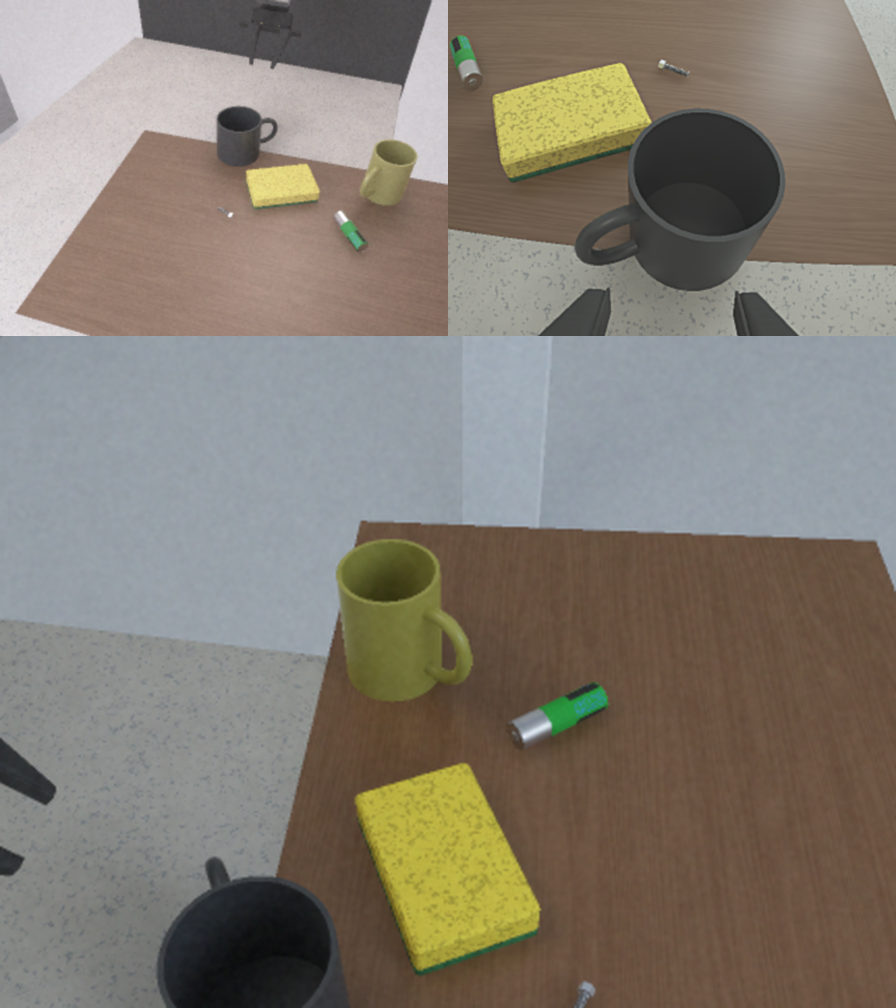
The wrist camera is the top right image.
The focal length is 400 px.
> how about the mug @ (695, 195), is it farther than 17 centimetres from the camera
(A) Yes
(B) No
A
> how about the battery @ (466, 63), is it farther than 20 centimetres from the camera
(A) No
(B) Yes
B
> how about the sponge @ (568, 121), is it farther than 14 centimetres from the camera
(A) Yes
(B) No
A
